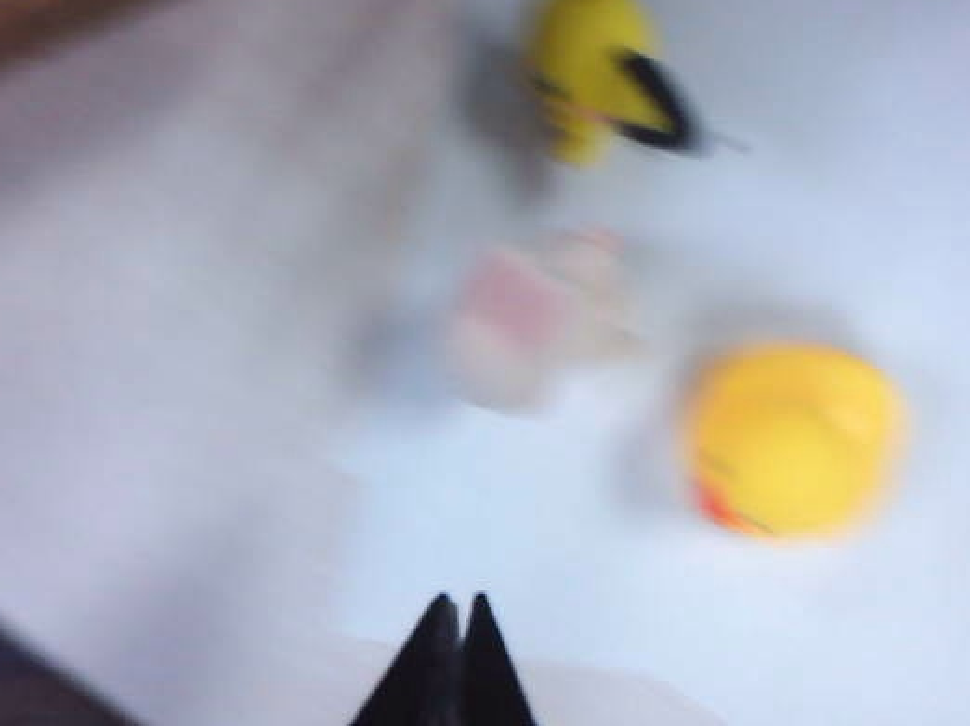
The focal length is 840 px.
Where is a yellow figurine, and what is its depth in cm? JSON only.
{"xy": [792, 424], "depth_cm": 17.5}
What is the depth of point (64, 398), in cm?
21.4
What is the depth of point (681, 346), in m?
0.216
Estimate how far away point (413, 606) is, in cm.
19.9
